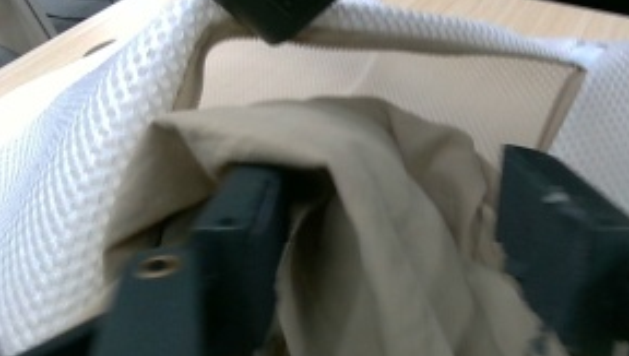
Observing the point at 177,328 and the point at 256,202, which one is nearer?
the point at 177,328

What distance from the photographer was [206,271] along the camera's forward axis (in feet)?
0.23

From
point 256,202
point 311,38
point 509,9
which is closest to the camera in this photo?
point 256,202

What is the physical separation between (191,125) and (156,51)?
0.04 meters

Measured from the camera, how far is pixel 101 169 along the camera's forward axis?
0.10 meters

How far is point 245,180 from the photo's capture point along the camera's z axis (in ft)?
0.28

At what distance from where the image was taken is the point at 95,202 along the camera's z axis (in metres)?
0.10

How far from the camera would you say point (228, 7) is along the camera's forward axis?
13.2 centimetres

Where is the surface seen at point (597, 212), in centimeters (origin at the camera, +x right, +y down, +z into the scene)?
(4.3, 0.5, 6.9)

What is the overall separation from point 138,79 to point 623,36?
1.325 ft

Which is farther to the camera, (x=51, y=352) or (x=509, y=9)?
(x=509, y=9)

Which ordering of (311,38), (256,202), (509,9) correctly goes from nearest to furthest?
(256,202) < (311,38) < (509,9)

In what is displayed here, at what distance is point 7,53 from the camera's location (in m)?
1.82

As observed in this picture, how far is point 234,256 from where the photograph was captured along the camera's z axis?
0.07m

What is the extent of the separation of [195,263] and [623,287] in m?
0.06

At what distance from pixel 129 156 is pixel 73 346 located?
0.157ft

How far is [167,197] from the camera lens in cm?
10.7

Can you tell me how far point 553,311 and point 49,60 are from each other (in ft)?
1.66

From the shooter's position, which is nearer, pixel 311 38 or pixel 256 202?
pixel 256 202

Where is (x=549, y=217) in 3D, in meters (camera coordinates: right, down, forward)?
(0.039, 0.007, 0.076)

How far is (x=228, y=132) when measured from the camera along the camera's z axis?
0.09 metres

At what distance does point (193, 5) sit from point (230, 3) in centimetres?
1.3

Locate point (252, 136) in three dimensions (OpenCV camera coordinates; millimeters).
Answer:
(-12, -8, 92)
